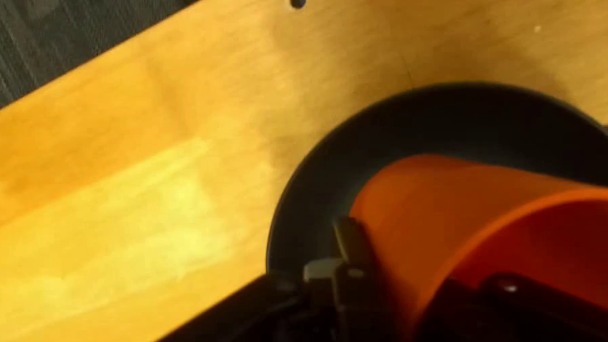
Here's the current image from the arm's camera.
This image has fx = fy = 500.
whether point <22, 239> is farther from the viewer than point <404, 45>
(yes/no) Yes
Looking at this photo, what's the depth of point <51, 253> in inches? 13.6
Say whether point <35, 286> sits closer to the lens than point <365, 341> does. (yes/no) No
Q: distance between point <51, 253> and point <364, 81> in inches? 9.8
